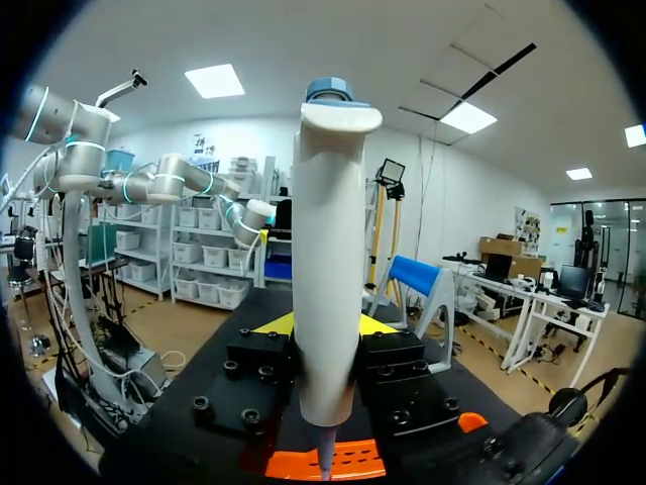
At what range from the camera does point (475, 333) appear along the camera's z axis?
1.940 metres

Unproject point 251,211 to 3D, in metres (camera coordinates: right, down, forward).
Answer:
(-0.255, -0.085, 0.685)

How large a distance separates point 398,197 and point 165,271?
3080 millimetres

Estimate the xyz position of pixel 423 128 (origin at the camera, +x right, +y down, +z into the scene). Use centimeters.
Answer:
(136.7, -153.6, 253.6)

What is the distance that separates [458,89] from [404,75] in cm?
61.7

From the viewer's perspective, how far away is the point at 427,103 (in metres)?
1.922

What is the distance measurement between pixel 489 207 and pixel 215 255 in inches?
166.29

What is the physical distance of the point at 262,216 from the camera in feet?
2.262

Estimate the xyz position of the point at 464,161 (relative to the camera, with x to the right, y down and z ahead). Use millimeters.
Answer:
(2300, -1265, 2869)

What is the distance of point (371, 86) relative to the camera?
5.963 ft

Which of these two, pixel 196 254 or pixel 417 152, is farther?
pixel 417 152

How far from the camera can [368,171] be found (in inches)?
107.93

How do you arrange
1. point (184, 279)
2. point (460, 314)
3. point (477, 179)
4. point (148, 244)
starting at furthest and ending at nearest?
point (477, 179) → point (148, 244) → point (184, 279) → point (460, 314)

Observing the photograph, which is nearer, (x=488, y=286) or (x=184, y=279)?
(x=488, y=286)

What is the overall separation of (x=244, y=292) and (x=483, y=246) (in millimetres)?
3511

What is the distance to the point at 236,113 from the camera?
2.490 metres

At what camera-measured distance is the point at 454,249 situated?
114.21 inches

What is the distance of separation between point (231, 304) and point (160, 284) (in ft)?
3.593

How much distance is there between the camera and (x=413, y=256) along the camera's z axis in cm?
282.3

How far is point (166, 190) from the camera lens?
560 mm

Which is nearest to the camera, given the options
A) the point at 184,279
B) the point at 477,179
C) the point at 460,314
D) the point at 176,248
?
the point at 460,314

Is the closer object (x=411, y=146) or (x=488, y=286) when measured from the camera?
(x=488, y=286)

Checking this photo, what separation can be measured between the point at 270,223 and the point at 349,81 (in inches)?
76.95
